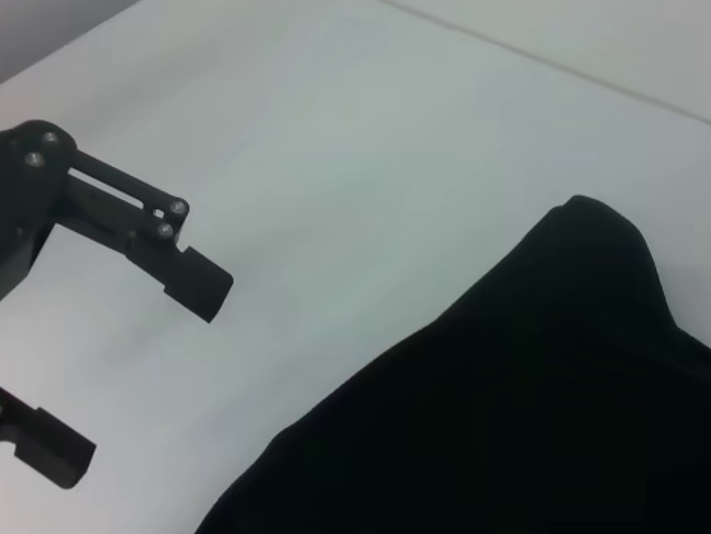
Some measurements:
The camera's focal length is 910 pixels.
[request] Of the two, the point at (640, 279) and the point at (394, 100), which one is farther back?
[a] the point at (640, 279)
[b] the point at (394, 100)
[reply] [b]
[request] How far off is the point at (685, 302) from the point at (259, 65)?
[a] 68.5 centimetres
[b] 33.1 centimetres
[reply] [b]
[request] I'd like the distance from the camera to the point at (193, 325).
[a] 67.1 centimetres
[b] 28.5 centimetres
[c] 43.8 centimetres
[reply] [c]
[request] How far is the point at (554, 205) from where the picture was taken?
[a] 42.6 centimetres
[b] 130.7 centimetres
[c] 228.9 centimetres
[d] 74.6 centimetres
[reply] [a]
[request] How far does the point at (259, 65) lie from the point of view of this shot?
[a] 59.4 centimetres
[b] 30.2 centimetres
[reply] [a]
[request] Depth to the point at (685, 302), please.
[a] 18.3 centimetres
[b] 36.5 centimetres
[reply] [b]
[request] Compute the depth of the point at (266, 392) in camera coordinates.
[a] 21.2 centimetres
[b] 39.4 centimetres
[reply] [b]
